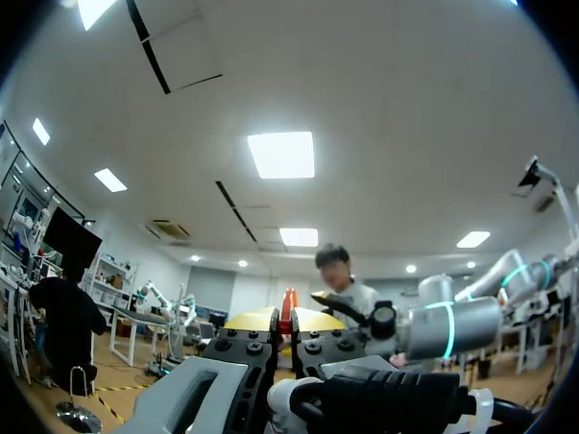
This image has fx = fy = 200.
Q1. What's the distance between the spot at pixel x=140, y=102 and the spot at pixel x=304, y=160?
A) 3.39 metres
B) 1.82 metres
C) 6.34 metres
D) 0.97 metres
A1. B

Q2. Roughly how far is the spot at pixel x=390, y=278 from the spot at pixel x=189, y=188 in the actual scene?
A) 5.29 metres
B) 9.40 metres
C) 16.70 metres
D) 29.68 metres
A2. A

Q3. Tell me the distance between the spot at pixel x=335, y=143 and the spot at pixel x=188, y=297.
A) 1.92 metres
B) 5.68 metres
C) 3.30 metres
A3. C

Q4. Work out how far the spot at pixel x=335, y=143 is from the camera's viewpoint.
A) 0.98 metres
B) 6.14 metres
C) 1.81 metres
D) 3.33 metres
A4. C

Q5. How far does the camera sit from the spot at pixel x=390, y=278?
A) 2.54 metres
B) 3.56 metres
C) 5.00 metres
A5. C

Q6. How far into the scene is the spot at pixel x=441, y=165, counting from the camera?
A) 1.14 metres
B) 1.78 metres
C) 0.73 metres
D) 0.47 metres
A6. B

